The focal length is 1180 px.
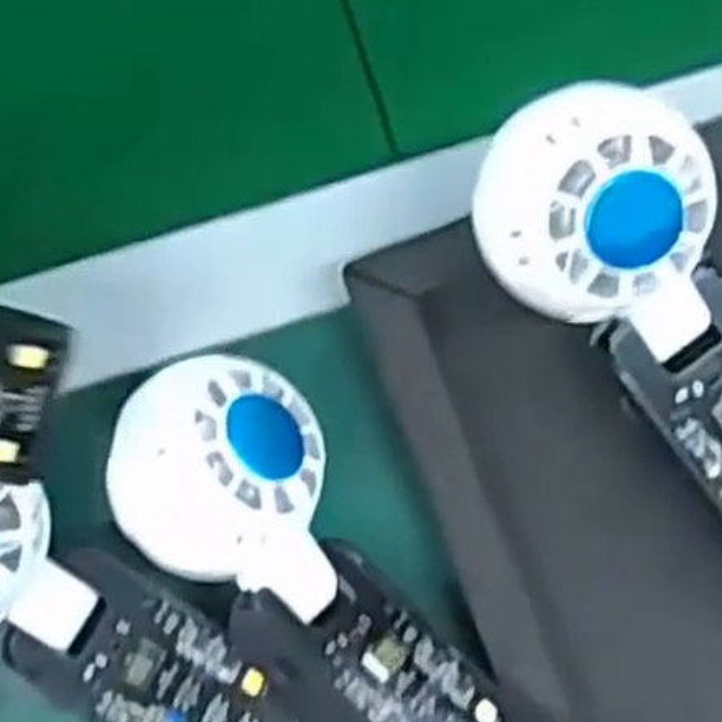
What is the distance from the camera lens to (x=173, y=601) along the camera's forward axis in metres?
0.361

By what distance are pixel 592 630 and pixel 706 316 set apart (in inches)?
4.07

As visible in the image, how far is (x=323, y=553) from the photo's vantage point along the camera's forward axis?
1.170 ft

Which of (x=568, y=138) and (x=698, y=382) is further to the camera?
(x=698, y=382)

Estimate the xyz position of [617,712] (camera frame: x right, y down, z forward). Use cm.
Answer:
(7.8, 10.7, 37.7)

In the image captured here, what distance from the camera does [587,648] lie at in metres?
0.375

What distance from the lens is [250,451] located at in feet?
1.095

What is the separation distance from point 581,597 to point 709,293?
10.1 centimetres

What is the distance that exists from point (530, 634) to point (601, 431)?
0.067 m

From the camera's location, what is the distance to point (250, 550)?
1.094ft

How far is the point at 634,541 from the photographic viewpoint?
0.385m

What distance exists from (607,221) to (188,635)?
0.173m

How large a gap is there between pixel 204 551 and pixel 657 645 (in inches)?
5.80

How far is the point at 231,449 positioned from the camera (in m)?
0.330

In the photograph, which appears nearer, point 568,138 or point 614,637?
point 568,138

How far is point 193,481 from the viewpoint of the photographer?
326 millimetres

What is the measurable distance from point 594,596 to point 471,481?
0.054 metres

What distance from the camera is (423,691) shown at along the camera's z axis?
13.54 inches

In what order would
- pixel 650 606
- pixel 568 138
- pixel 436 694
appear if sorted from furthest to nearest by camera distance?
pixel 650 606 → pixel 436 694 → pixel 568 138

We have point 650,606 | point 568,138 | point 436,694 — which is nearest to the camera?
point 568,138

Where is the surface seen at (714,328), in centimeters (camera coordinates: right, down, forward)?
(10.1, -1.0, 35.1)

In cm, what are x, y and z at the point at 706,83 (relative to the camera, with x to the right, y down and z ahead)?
(11.5, -9.3, 40.3)
